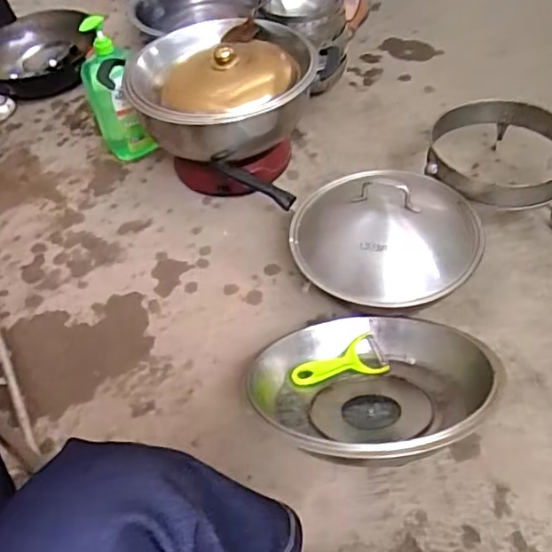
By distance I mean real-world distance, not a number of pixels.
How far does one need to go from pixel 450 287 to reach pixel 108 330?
0.561 metres

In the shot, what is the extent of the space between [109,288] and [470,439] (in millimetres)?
656

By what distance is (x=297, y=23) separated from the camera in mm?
1234

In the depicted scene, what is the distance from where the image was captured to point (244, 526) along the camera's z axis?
1.542ft

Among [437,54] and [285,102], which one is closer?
[285,102]

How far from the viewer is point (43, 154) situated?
1.416 metres

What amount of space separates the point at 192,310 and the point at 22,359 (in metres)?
0.296

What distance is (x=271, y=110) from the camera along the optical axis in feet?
3.281

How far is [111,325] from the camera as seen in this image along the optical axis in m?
0.994

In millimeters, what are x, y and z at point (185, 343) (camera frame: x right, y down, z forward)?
(-151, 111, 969)

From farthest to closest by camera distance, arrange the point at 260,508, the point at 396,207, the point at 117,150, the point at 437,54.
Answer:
the point at 437,54 > the point at 117,150 > the point at 396,207 > the point at 260,508

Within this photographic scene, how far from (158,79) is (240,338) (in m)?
0.533

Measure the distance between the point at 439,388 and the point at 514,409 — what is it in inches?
4.51

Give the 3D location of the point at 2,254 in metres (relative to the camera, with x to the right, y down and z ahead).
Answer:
(-0.543, -0.043, 1.159)

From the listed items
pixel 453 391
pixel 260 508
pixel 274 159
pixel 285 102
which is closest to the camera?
pixel 260 508

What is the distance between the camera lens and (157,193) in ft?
3.954

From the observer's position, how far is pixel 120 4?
1829 mm

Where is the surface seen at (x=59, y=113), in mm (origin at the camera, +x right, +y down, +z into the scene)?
(-558, -419, 1493)

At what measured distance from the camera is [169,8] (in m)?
1.695

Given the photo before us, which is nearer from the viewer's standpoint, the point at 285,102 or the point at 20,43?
the point at 285,102

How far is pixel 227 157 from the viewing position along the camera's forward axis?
105.8cm

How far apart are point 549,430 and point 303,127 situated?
81.1cm
